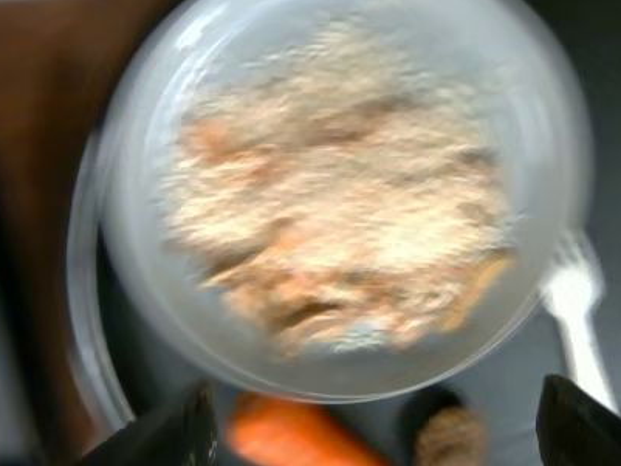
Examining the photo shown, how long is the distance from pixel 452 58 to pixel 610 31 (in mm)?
72

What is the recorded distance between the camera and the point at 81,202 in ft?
0.67

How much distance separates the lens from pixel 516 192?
21.6 cm

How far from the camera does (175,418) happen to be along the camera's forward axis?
3.24 inches

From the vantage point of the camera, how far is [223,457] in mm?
264

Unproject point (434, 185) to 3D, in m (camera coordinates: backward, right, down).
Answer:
(-0.202, 0.051, -0.020)

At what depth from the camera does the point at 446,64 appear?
19.6cm

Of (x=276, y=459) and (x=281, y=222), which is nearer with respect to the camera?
(x=281, y=222)

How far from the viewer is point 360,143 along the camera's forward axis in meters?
0.19

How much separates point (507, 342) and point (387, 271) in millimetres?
86

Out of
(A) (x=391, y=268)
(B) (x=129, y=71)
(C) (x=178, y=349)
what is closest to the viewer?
(B) (x=129, y=71)

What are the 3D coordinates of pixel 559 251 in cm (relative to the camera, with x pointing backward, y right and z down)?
(-21.3, 11.1, 0.8)

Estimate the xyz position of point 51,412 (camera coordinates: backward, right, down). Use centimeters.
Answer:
(-25.1, -11.9, 8.3)

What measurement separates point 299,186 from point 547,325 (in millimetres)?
149

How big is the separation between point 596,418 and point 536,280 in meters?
0.16

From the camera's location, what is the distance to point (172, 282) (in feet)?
0.71

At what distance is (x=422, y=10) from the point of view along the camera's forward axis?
0.19 meters

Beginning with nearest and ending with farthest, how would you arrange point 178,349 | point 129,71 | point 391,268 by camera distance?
point 129,71
point 391,268
point 178,349

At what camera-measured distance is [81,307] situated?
220 mm

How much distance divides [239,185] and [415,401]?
14.6cm

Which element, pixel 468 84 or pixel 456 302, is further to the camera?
pixel 456 302

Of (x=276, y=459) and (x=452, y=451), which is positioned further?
(x=452, y=451)

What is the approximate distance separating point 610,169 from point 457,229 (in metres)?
0.08
